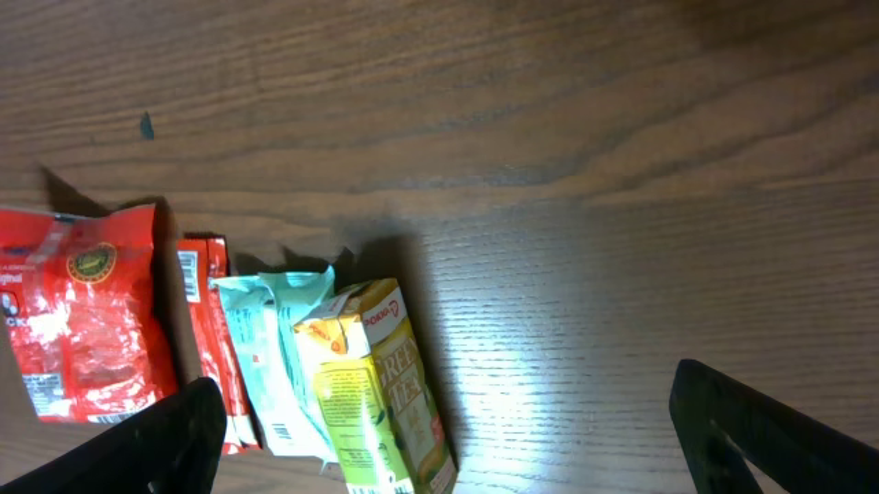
**Question:** The package near (89, 343) vs. the red packet near (199, 253) — which is nearer the gripper? Use a full sentence.
**Answer:** Looking at the package near (89, 343) and the red packet near (199, 253), the one closer to the robot's fingers is the red packet.

**Question:** In which lateral direction, left or right, does the pale green packet near (294, 430) sit relative to the gripper? Use a full sentence.
**Answer:** To grasp the pale green packet near (294, 430), the jaws have to slide left.

**Question:** distance from camera to the pale green packet near (294, 430)? Use a full sentence.
**Answer:** Judging by eye, the pale green packet near (294, 430) is 270 mm from the camera.

**Question:** In the image seen by the wrist camera, must the arm shift upward or downward to aim at the pale green packet near (294, 430)? Use a full sentence.
**Answer:** The gripper, to aim squarely at the pale green packet near (294, 430), must move in the image down.

